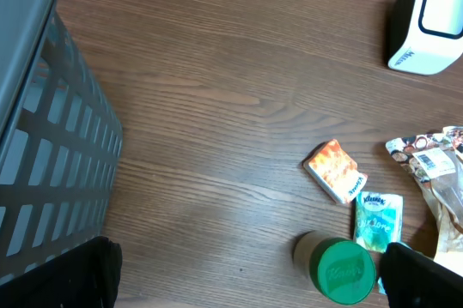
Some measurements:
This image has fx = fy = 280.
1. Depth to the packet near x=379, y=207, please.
approximately 35.7 centimeters
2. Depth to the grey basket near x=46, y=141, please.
approximately 15.6 centimeters
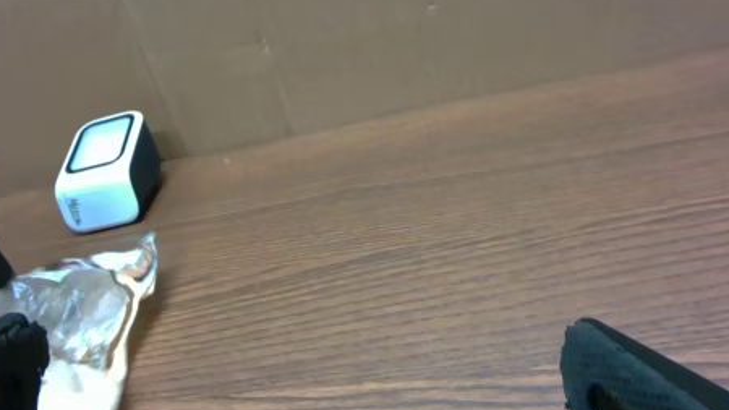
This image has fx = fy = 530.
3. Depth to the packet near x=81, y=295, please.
approximately 39.9 centimeters
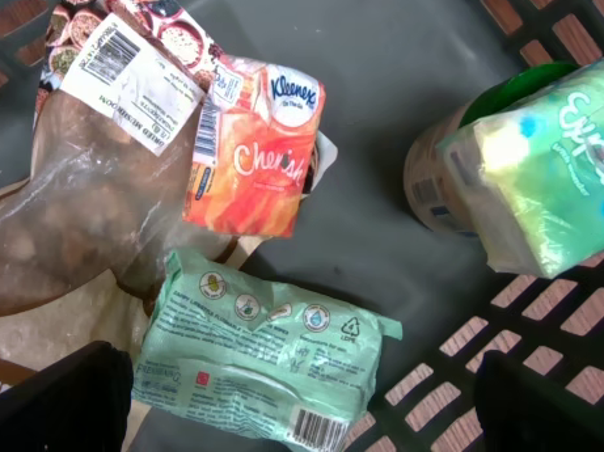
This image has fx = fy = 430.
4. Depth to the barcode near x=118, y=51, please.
approximately 16.9 centimeters
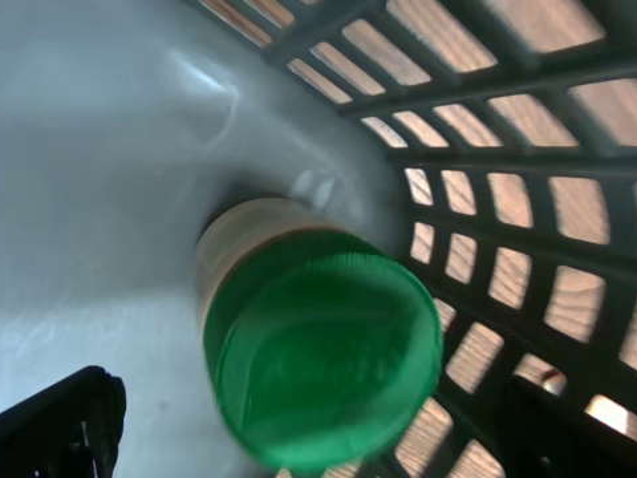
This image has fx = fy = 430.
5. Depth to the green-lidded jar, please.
approximately 10.8 centimeters
